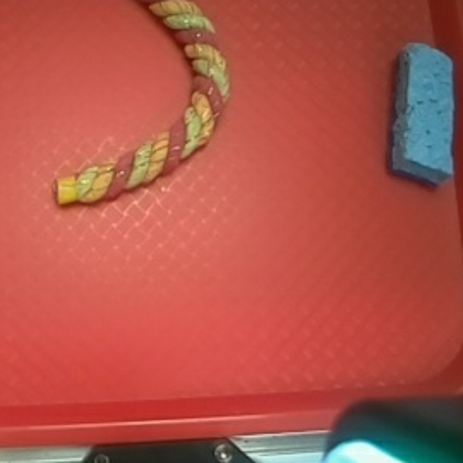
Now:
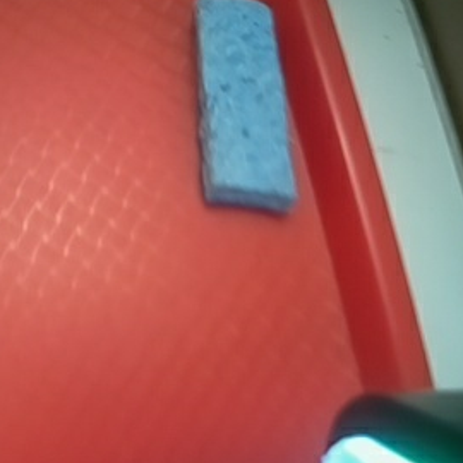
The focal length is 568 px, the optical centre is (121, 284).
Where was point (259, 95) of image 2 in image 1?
[439, 111]
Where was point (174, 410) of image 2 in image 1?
[351, 296]
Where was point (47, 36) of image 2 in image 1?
[304, 49]
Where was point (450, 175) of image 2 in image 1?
out of view
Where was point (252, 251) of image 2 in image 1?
[412, 207]
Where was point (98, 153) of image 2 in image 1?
[327, 128]
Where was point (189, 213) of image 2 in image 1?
[377, 176]
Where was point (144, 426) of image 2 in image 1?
[331, 302]
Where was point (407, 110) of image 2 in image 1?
out of view
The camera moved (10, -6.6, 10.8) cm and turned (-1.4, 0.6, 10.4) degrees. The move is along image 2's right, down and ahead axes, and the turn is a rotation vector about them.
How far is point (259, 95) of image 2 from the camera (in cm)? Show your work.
Match in image 1: (439, 111)
Lens distortion: too large to triangulate
Estimated depth ≈ 19.1 cm
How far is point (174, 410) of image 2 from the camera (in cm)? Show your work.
Match in image 1: (351, 296)
Lens distortion: small
Corrected for the turn = (351, 296) rotated by (1.4, -0.6, -10.4) degrees = (341, 241)
Parallax in y = 241 - 410 = -169 px
Pixels from centre = 241 - 284 = -43 px
Depth = (focal length · move down - pixels from centre · move ahead) / parallax = (568 · (-6.6) - (-43) · 10.8) / (-169) = (-3748.8 - (-464.4)) / (-169) = -3284.4 / (-169) = 19.4 cm
